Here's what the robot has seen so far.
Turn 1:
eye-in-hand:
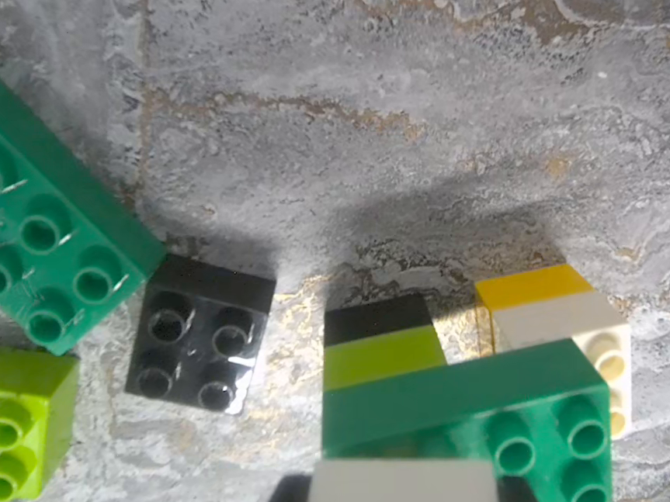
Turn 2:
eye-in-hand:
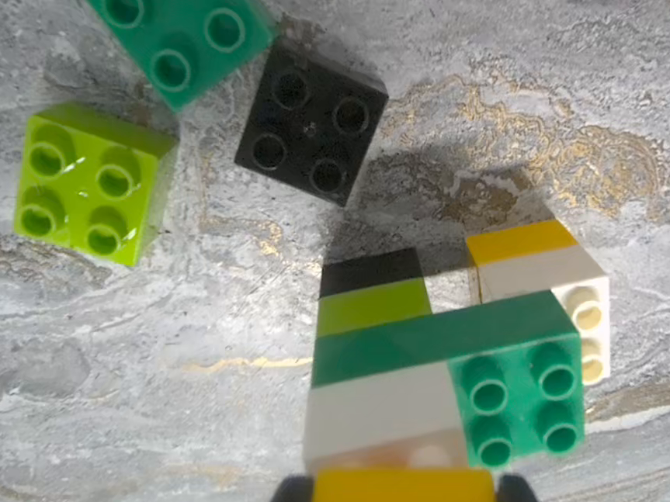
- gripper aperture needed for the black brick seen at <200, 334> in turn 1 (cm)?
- About 3.1 centimeters.
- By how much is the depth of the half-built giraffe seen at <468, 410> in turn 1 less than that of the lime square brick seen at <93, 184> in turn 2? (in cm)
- 2.2 centimeters.
